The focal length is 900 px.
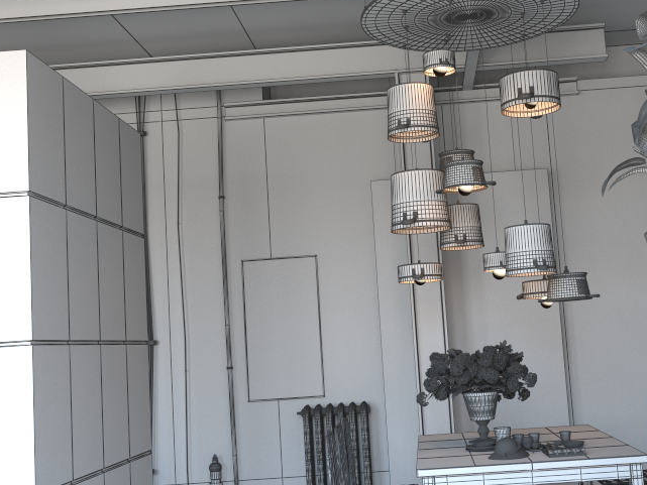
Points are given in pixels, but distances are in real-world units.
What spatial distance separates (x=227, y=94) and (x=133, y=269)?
8.69 feet

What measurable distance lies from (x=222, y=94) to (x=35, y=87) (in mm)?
3647

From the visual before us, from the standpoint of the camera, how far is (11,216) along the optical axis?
507cm

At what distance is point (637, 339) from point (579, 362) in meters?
0.58

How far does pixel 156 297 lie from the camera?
8648 millimetres

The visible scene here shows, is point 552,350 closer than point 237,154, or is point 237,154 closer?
point 552,350

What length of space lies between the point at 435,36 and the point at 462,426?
355 cm

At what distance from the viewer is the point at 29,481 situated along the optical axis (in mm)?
4898

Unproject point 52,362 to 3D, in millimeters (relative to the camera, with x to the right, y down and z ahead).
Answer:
(-1529, 682, 5226)

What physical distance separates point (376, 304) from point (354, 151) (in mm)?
1476

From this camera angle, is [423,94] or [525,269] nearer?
[525,269]

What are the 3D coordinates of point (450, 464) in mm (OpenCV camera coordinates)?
(696, 1216, 4861)

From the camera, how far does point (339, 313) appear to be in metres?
8.44

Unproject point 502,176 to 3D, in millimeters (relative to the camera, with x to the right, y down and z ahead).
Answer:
(1663, -612, 8234)

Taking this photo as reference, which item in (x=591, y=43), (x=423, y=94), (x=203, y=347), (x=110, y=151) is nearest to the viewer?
(x=423, y=94)

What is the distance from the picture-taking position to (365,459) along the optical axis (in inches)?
312

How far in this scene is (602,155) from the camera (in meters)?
8.32

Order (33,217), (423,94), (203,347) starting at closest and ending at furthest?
1. (33,217)
2. (423,94)
3. (203,347)

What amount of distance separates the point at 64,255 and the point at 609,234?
5.04 m

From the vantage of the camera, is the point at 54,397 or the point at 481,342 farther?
the point at 481,342

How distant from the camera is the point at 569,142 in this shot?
8.37 metres

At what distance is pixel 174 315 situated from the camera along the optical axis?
8609 mm

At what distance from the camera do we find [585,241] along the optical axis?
825 centimetres
